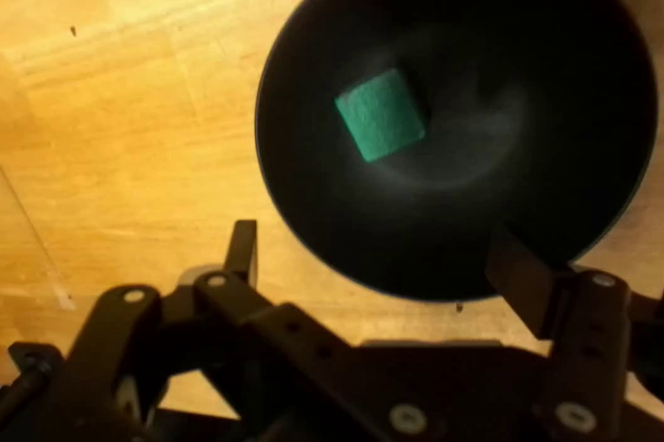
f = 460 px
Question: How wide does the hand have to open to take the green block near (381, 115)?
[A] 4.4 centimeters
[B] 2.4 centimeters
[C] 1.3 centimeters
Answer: A

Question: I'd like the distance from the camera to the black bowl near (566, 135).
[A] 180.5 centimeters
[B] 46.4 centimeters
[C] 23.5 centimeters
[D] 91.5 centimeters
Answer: C

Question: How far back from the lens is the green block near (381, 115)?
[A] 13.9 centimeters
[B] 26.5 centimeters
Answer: B

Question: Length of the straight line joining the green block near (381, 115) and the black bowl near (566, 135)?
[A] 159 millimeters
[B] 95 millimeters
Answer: B

